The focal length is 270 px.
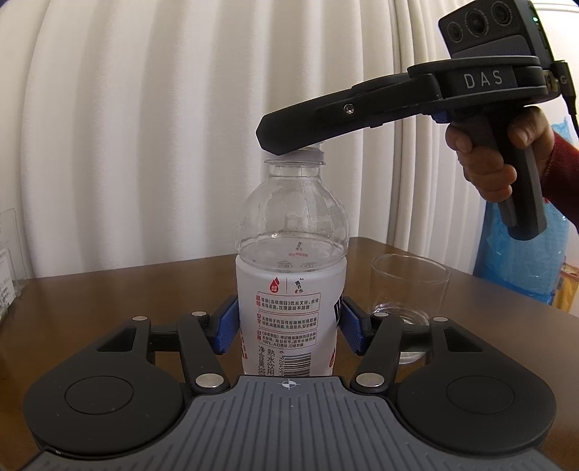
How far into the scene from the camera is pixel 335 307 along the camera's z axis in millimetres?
135

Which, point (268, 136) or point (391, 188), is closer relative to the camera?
point (268, 136)

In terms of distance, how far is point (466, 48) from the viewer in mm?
118

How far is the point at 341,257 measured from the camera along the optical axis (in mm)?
132

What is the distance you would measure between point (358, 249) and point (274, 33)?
1.669 ft

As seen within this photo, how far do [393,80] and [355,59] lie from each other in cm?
61.3

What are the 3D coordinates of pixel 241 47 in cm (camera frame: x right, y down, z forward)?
(-10.0, -38.3, 43.6)

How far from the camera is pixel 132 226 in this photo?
43.1 centimetres

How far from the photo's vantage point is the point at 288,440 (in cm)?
4.3

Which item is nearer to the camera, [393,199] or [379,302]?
[379,302]

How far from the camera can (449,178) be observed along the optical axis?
2.707 ft

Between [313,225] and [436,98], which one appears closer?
[436,98]

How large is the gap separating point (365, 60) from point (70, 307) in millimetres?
813

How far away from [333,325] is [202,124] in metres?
0.444

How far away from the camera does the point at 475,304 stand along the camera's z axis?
316mm

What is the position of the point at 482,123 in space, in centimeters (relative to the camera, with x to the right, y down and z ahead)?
(11.8, -7.1, 12.5)

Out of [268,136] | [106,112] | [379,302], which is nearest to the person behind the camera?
[268,136]

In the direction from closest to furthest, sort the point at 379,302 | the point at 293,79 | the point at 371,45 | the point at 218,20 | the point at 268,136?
the point at 268,136 → the point at 379,302 → the point at 218,20 → the point at 293,79 → the point at 371,45

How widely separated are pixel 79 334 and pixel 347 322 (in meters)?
0.281

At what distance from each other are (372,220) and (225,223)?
15.43 inches

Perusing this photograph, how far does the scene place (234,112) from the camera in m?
0.476

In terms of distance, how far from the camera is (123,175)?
39.6 centimetres

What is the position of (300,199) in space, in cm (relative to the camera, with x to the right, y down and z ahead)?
(0.4, -1.8, 12.3)
